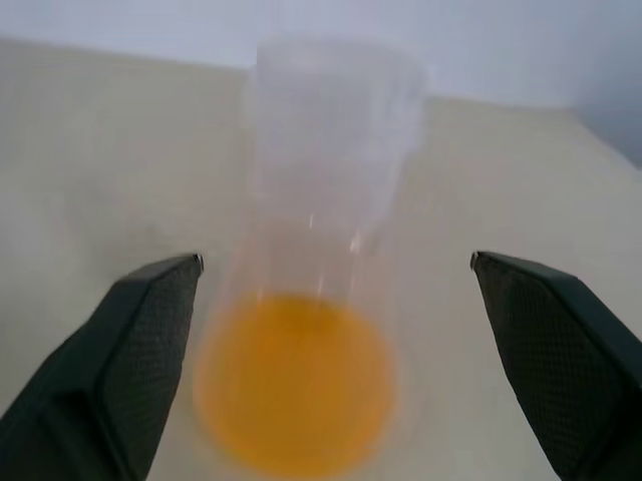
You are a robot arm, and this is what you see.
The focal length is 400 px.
- Calculate the distance from the spot at pixel (551, 366) to the spot at pixel (179, 357). In millimeters, please.
- That's roughly 73 mm.
- Calculate the distance from the spot at pixel (151, 436) to the spot at pixel (563, 349). In millimeters, please.
- That's roughly 73 mm.
- Calculate the distance from the spot at pixel (544, 307) to the spot at pixel (568, 314). In millimeters, please.
- That's roughly 6 mm.
- Looking at this photo, what's the depth of the spot at pixel (151, 436) in millimeters?
- 70 mm, roughly.
